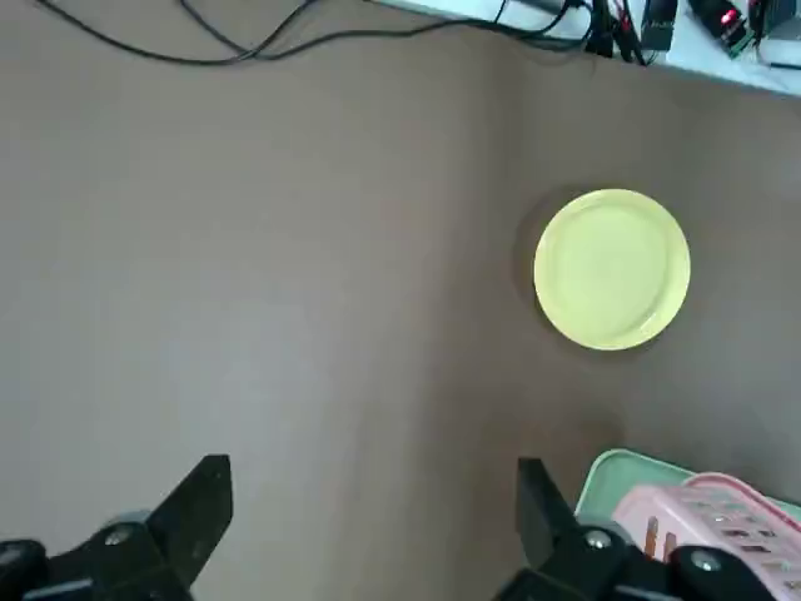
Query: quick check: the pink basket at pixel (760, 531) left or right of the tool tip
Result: Hmm, right.
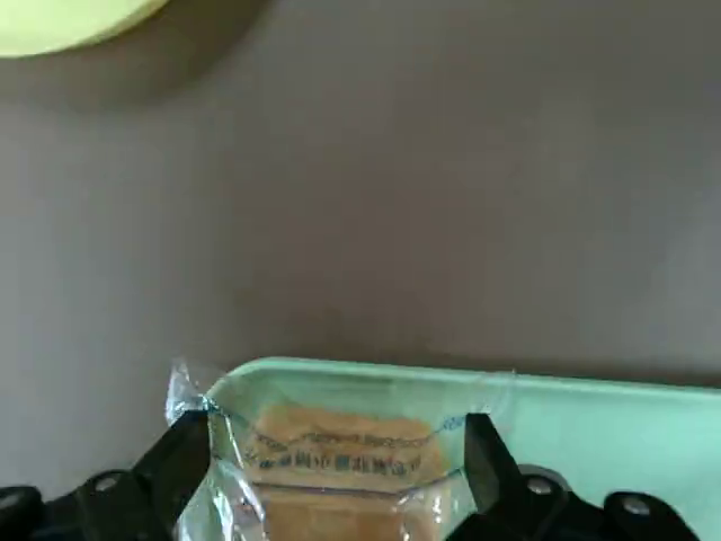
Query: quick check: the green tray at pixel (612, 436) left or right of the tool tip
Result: Hmm, right.
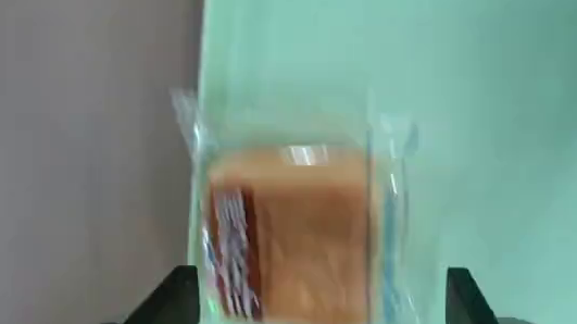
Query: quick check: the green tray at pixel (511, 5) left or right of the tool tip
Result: Hmm, right.
